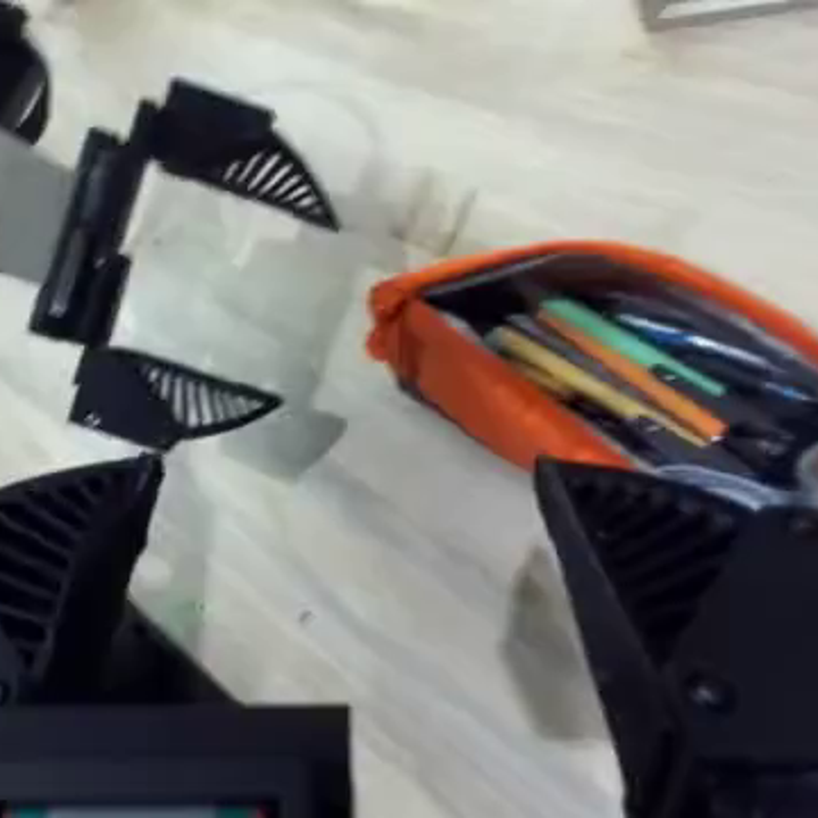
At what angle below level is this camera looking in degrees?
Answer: 63
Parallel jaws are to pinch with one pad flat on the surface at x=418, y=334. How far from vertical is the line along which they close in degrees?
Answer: 62
